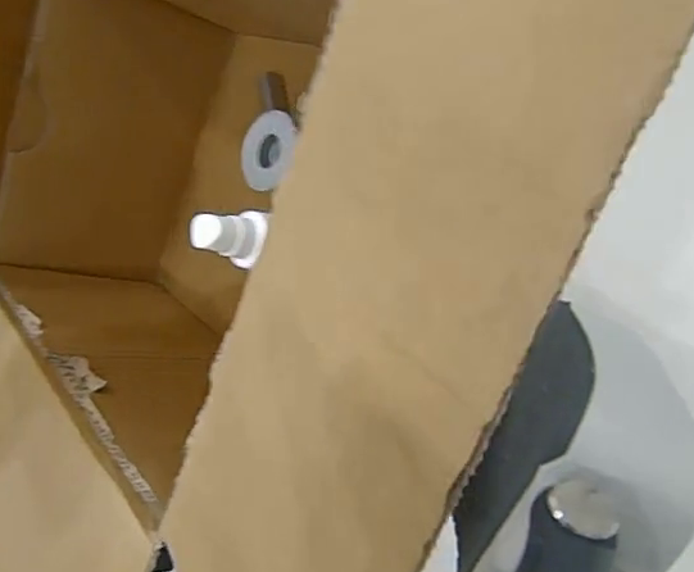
(1) Distance of pixel <98, 521> from the lens?
[1] 9.9 inches
[2] 2.5 inches
[3] 5.0 inches
[4] 1.2 inches
Solution: [1] 9.9 inches
(2) Give me the depth of pixel <485, 503>.
[1] 1.8 inches
[2] 3.4 inches
Solution: [2] 3.4 inches
(3) So how far is pixel <232, 98> from pixel <98, 521>?
[1] 8.3 inches
[2] 5.3 inches
[3] 20.5 inches
[4] 13.1 inches
Solution: [4] 13.1 inches
(4) Let me know the depth of pixel <232, 98>.
[1] 9.9 inches
[2] 18.7 inches
[3] 5.3 inches
[4] 2.8 inches
Solution: [2] 18.7 inches
